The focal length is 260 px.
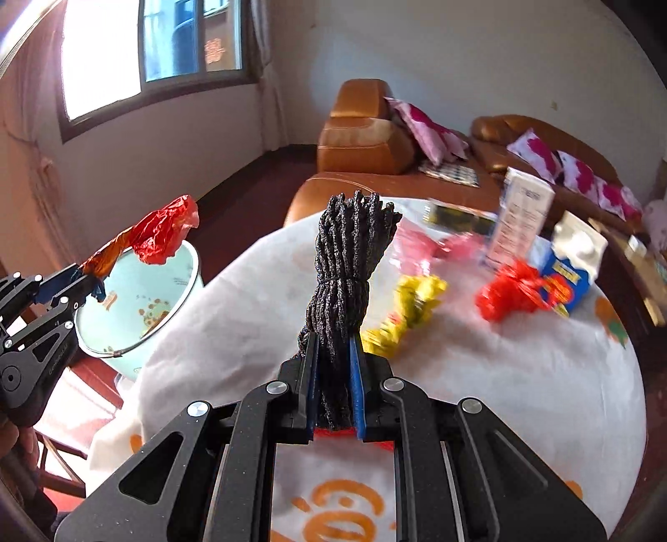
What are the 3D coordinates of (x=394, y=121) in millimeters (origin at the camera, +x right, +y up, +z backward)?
(359, 850, -1235)

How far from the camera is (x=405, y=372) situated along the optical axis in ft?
0.647

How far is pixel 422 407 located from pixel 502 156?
205.3cm

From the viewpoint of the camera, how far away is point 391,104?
1200mm

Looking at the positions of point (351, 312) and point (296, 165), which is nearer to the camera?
point (351, 312)

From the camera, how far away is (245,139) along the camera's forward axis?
2.003 m

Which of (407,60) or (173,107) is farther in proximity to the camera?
(407,60)

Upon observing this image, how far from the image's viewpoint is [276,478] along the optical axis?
0.130 m

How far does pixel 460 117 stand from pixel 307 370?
2.797m

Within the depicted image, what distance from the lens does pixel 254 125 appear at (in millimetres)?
2066

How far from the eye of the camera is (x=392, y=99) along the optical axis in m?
1.194

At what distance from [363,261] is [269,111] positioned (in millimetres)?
2580

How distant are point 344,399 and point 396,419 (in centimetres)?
4.4

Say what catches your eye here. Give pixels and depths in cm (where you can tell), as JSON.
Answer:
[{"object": "yellow wrapper", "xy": [413, 309], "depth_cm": 21.7}, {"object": "white tablecloth", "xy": [500, 375], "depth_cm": 18.4}, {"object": "blue milk carton", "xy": [571, 267]}, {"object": "pink wrapper", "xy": [421, 246], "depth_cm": 27.9}, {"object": "red bag", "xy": [509, 292], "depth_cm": 21.5}, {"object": "bin", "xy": [138, 300], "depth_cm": 38.0}]

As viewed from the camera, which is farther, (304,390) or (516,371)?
(516,371)

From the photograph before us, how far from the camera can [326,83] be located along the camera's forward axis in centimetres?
204.6

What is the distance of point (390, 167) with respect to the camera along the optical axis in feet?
3.655

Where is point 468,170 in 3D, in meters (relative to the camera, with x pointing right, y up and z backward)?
(0.833, 0.620, -1.298)
